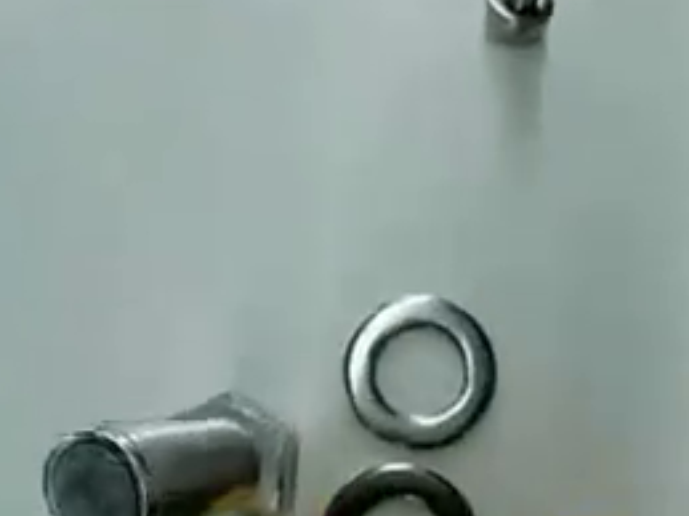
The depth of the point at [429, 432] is 12.9 cm.
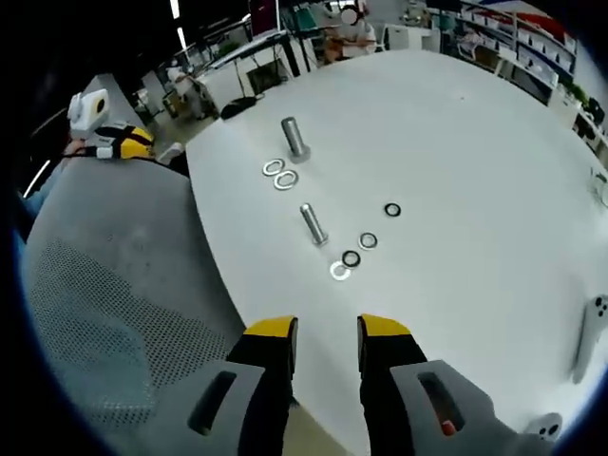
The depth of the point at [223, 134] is 41.5 cm.
